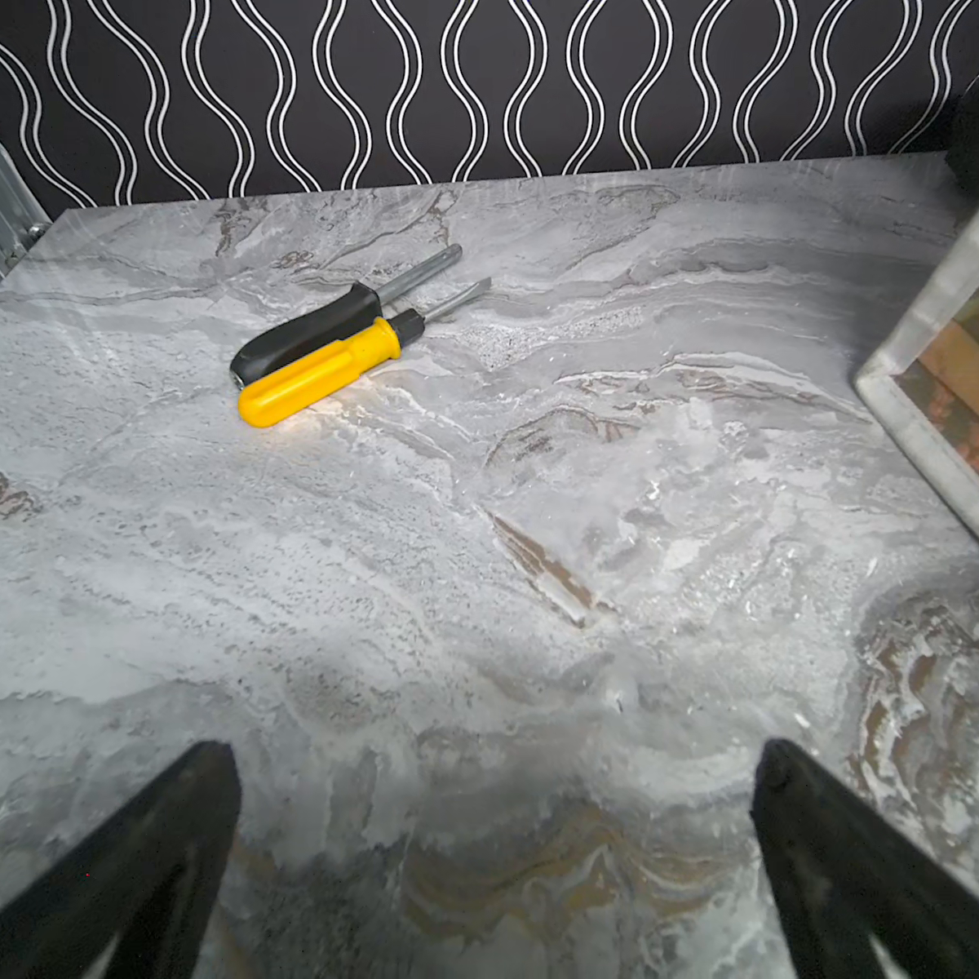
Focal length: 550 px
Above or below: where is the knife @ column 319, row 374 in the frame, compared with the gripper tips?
above
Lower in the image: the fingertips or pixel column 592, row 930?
pixel column 592, row 930
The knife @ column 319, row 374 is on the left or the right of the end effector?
left
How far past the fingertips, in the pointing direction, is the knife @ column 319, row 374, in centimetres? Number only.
16.8
